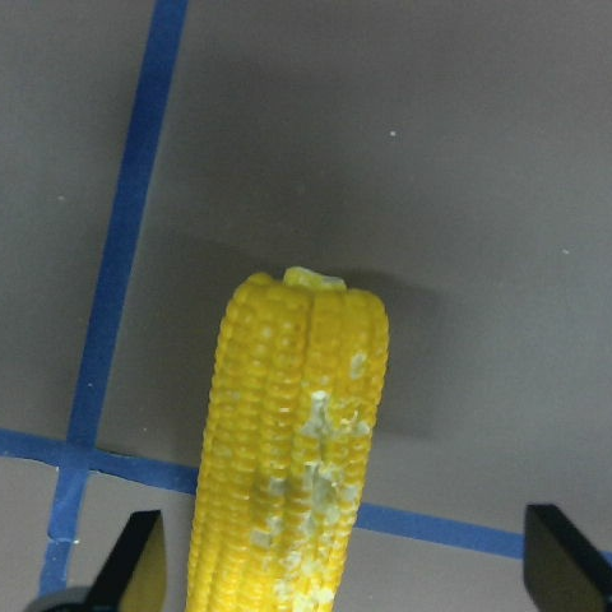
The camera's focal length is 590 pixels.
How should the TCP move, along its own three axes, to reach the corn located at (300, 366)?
It's 1.1 cm left, 4.1 cm up and 0.5 cm forward in the gripper's frame.
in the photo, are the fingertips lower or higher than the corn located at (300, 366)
In the photo, the fingertips appear lower than the corn located at (300, 366).
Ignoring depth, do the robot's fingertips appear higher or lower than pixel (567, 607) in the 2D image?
The robot's fingertips are higher in the 2D image.
